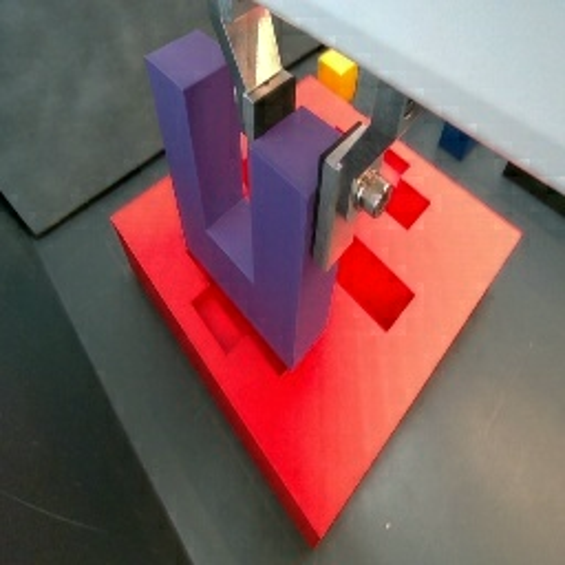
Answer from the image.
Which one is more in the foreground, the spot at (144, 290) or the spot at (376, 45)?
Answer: The spot at (376, 45)
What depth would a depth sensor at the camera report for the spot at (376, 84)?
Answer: About 0.458 m
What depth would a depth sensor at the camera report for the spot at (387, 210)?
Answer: About 0.326 m
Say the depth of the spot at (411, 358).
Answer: About 0.218 m
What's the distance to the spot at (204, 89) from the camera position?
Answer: About 0.162 m
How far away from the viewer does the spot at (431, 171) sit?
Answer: About 0.297 m
